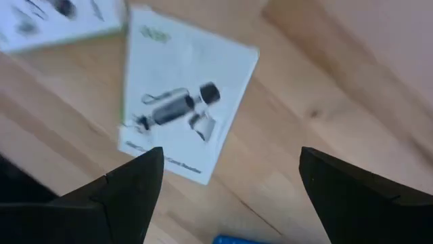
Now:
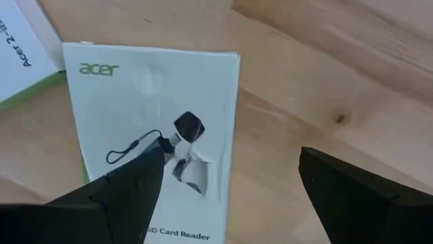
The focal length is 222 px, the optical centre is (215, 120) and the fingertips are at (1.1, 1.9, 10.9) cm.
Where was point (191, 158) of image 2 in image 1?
[204, 114]
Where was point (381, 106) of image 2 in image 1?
[344, 113]
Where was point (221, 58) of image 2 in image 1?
[245, 51]
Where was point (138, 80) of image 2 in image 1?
[180, 51]
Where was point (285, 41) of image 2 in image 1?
[293, 50]
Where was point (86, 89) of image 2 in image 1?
[143, 47]
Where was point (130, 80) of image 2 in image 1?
[174, 49]
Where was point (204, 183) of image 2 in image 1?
[209, 134]
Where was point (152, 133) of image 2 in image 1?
[182, 89]
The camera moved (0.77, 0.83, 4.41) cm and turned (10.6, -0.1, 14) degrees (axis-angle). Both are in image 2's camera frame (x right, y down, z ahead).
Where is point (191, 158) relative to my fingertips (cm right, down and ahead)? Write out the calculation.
In image 1: (204, 114)
Lens distortion: small
Corrected for the turn = (204, 114) rotated by (-10.6, 0.1, -14) degrees = (208, 158)
Disparity in x = 208 - 191 = 17 px
Pixels from centre = 208 - 215 = -7 px
Depth = (focal length · move right - pixels from centre · move ahead) / disparity = (222 · 0.77 - (-7) · 4.41) / 17 = (170.94 - (-30.87)) / 17 = 201.81 / 17 = 11.9 cm
Right of the camera = (x - centre x) · depth / focal length = (191 - 215) · 11.9 / 222 = -1.3 cm
Down from the camera = (y - centre y) · depth / focal length = (158 - 120) · 11.9 / 222 = 2.0 cm
From the fingertips = (right, down, depth) - fingertips = (-1.3, 2.0, 11.9) - (1.1, 1.9, 10.9) = (-2.4, 0.1, 1.0) cm
Would closing now pinch that exact spot? maybe
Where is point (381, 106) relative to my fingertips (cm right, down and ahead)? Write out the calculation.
In image 1: (344, 113)
Lens distortion: small
Corrected for the turn = (344, 113) rotated by (-10.6, 0.1, -14) degrees = (344, 123)
Disparity in x = 344 - 381 = -37 px
Pixels from centre = 344 - 215 = 129 px
Depth = (focal length · move right - pixels from centre · move ahead) / disparity = (222 · 0.77 - 129 · 4.41) / (-37) = (170.94 - 568.89) / (-37) = -397.95 / (-37) = 10.8 cm
Right of the camera = (x - centre x) · depth / focal length = (381 - 215) · 10.8 / 222 = 8.1 cm
Down from the camera = (y - centre y) · depth / focal length = (106 - 120) · 10.8 / 222 = -0.7 cm
From the fingertips = (right, down, depth) - fingertips = (8.1, -0.7, 10.8) - (1.1, 1.9, 10.9) = (7.0, -2.6, -0.1) cm
Would closing now pinch that exact spot? no
